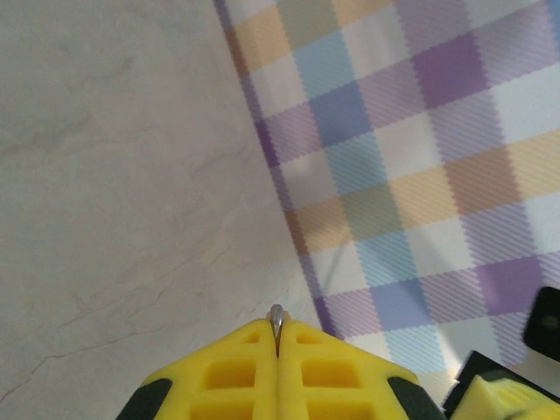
How far away does the point at x=103, y=171 sit from the point where this was shot?
Answer:
10.3 inches
The point at x=165, y=73 or the point at x=409, y=137, farther from camera?
Answer:
the point at x=409, y=137
What is the depth separation between the point at x=206, y=199 and the point at x=360, y=146, the farther of the two?
Answer:
8.3 inches
Compute the depth of the point at x=262, y=80 in camera coordinates.
Answer:
24.6 inches
